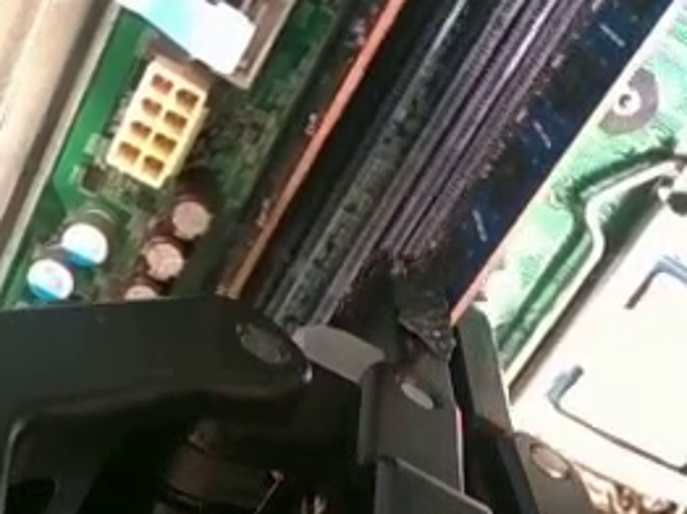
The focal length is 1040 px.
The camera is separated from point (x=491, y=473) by 4.9 in.
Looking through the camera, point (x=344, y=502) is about 4.0 in away.
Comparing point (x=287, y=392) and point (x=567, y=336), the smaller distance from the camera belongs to point (x=287, y=392).
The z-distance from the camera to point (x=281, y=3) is 6.6 in.
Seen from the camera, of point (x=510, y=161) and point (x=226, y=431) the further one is point (x=510, y=161).
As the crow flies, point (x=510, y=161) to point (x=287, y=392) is 3.1 in.
